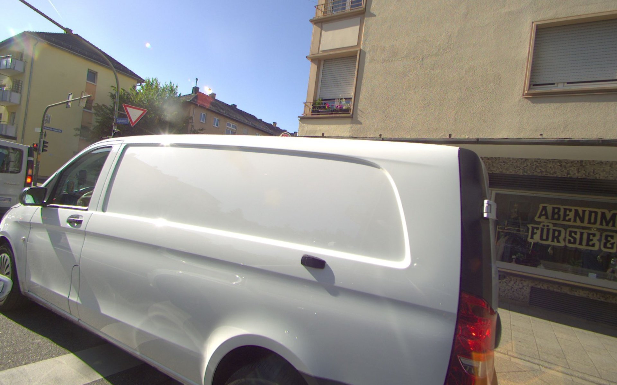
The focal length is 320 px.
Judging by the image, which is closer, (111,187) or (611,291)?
(111,187)

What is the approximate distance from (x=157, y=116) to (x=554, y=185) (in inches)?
1284

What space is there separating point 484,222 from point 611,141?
5.39 metres

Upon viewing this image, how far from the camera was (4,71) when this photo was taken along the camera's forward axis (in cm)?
2802

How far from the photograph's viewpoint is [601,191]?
18.9ft

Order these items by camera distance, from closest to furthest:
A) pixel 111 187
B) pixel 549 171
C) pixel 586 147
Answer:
pixel 111 187
pixel 586 147
pixel 549 171

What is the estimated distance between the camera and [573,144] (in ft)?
17.0

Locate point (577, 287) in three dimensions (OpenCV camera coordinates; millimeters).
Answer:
(4835, 1507, 5724)

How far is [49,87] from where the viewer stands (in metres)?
29.2

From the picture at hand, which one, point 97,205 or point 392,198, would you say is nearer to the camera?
point 392,198

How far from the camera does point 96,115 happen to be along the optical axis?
96.0 feet

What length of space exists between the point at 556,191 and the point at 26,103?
1489 inches

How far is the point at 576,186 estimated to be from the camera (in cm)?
597

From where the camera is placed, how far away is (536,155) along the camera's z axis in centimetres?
606

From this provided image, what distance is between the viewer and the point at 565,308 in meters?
5.92

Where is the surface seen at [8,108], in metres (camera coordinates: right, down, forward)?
(-28.04, -8.31, 29.48)

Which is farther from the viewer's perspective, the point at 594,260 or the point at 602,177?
the point at 594,260

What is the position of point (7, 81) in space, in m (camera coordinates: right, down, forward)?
(-28.84, -11.04, 30.22)

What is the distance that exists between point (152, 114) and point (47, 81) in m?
10.0

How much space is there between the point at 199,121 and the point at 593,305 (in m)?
44.9

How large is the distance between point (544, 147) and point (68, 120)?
3788cm

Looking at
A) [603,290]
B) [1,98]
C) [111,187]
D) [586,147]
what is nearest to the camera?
[111,187]

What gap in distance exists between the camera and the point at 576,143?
507cm
